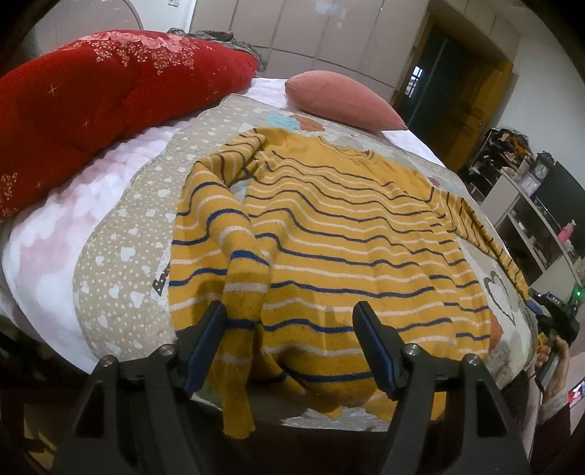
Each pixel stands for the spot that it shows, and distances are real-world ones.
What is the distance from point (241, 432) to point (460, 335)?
23.5 cm

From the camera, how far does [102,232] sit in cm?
17.2

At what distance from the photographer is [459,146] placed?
2.011 metres

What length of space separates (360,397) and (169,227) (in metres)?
0.221

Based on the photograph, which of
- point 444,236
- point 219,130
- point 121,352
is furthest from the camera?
point 219,130

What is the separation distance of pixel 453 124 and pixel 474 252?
2969 millimetres

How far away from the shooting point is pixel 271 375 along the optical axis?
0.124 meters

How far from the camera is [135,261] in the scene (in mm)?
165

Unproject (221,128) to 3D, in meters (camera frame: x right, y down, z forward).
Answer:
(-0.136, -0.227, 0.385)

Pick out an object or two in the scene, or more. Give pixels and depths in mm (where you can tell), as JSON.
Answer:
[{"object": "bed", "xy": [44, 249]}, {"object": "yellow striped sweater", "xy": [344, 234], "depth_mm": 251}]

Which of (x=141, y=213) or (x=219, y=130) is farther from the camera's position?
(x=219, y=130)

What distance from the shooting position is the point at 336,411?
5.13 inches

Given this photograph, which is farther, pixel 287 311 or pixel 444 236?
pixel 444 236

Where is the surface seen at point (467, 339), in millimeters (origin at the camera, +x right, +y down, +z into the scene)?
(201, 109, 177)

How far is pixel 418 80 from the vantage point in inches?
84.82

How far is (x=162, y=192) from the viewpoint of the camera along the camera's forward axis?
0.232 metres

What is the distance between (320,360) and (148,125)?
18.38 inches

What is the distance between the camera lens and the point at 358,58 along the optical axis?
4.892 ft
